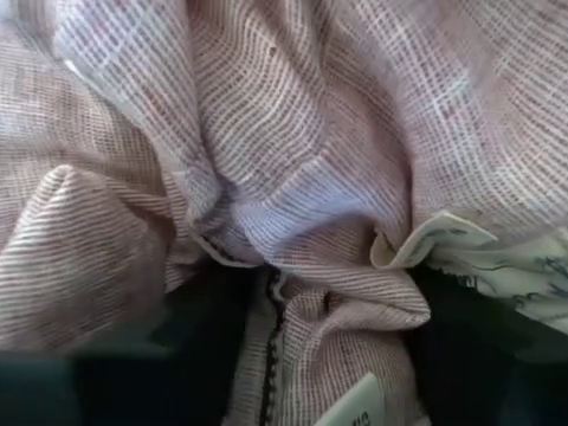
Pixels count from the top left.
depth of the pink garment at (318, 296): 83 millimeters
depth of point (439, 237): 75 millimeters
point (492, 72) camera depth: 67 millimeters
range to point (458, 228): 71 millimeters
point (322, 404) distance to camera: 77 millimeters
point (508, 258) distance from lens: 73 millimeters
depth to point (32, 310): 65 millimeters
